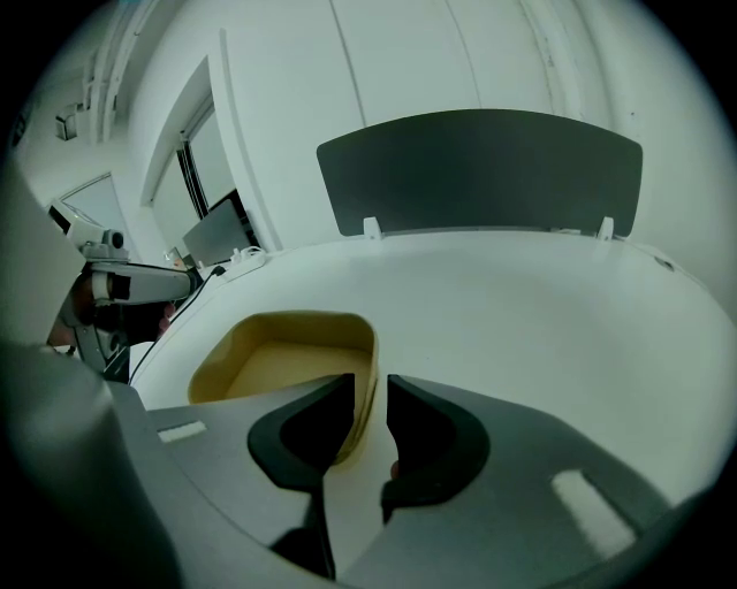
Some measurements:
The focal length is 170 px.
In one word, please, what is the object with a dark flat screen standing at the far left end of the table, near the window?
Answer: Monitor
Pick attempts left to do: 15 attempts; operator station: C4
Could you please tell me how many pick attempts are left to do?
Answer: 15 attempts
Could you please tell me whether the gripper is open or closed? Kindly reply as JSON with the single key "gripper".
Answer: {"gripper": "open"}
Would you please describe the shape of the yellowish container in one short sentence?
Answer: It is a shallow, open-topped rectangle with rounded corners.
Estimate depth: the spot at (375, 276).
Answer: 279 mm.
